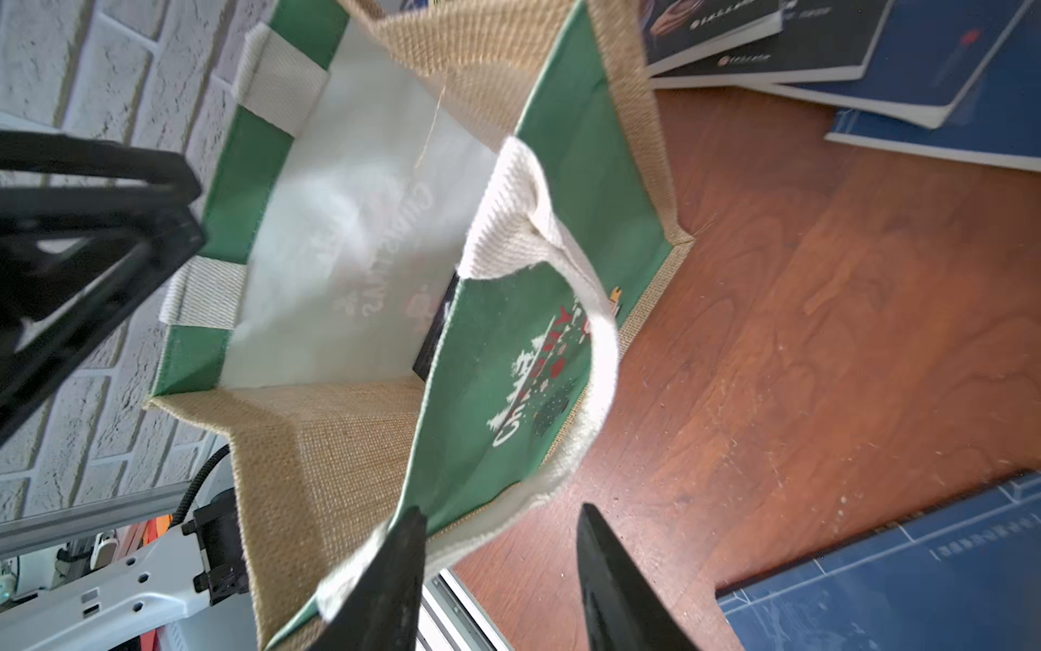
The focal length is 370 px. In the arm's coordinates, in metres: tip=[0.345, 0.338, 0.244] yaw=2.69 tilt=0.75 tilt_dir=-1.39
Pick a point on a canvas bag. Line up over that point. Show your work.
Canvas bag: pixel (323, 441)
Going straight down, the gripper lands at: (648, 422)
Gap right in the image ≈ -0.169 m
Gap up in the image ≈ -0.004 m
Image right, in the arm's axes = (cos(yaw), sin(yaw)) = (cos(2.69), sin(2.69)) = (-0.900, 0.436)
Image up, in the arm's axes = (-sin(yaw), cos(yaw)) = (-0.436, -0.900)
Move = gap right × image right + gap up × image up = -0.169 × (-0.900, 0.436) + (-0.004) × (-0.436, -0.900) = (0.154, -0.070) m
Target = tip + move = (0.345, 0.338) + (0.154, -0.070) = (0.499, 0.268) m
Length of the move = √(0.154² + (-0.070)²) = 0.169 m
Lined up already (within 0.02 m)? 0.169 ≥ 0.02, so no
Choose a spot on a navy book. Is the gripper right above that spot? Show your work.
Navy book: pixel (941, 39)
Going straight down, the gripper lands at: (648, 422)
Gap right in the image ≈ 0.175 m
Gap up in the image ≈ 0.219 m
Image right, in the arm's axes = (cos(yaw), sin(yaw)) = (cos(2.69), sin(2.69)) = (-0.900, 0.436)
Image up, in the arm's axes = (-sin(yaw), cos(yaw)) = (-0.436, -0.900)
Move = gap right × image right + gap up × image up = 0.175 × (-0.900, 0.436) + 0.219 × (-0.436, -0.900) = (-0.253, -0.121) m
Target = tip + move = (0.345, 0.338) + (-0.253, -0.121) = (0.092, 0.217) m
Length of the move = √((-0.253)² + (-0.121)²) = 0.280 m
Lined up (within 0.02 m)? 0.280 ≥ 0.02, so no
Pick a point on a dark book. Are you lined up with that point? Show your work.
Dark book: pixel (822, 48)
Going straight down, the gripper lands at: (648, 422)
Gap right in the image ≈ 0.120 m
Gap up in the image ≈ 0.233 m
Image right, in the arm's axes = (cos(yaw), sin(yaw)) = (cos(2.69), sin(2.69)) = (-0.900, 0.436)
Image up, in the arm's axes = (-sin(yaw), cos(yaw)) = (-0.436, -0.900)
Move = gap right × image right + gap up × image up = 0.120 × (-0.900, 0.436) + 0.233 × (-0.436, -0.900) = (-0.210, -0.157) m
Target = tip + move = (0.345, 0.338) + (-0.210, -0.157) = (0.135, 0.181) m
Length of the move = √((-0.210)² + (-0.157)²) = 0.262 m
Lined up (within 0.02 m)? 0.262 ≥ 0.02, so no
